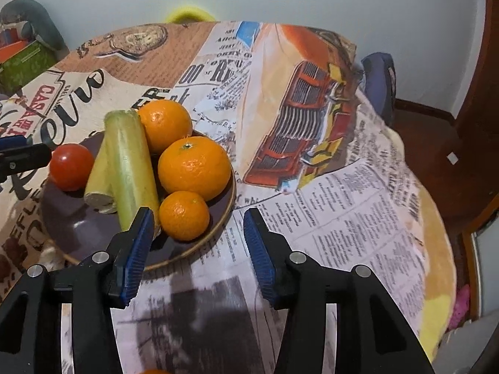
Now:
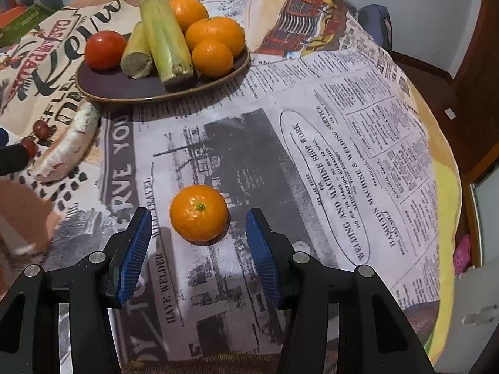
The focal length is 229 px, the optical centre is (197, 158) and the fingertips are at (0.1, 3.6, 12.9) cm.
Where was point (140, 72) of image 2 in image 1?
[106, 208]
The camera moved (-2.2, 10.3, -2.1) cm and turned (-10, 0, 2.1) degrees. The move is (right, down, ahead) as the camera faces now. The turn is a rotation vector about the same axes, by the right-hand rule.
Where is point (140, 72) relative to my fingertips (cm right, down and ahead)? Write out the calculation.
In image 1: (106, 208)
Lens distortion: too large to triangulate
Depth by eye ~ 21.9 cm
Right of the camera ~ -5.8 cm
Down from the camera ~ -8.9 cm
From the fingertips = (right, down, depth) - fingertips = (-5.8, -8.9, 21.9) - (0.1, 3.6, 12.9) = (-5.9, -12.5, 9.0) cm
Between the fingers? no
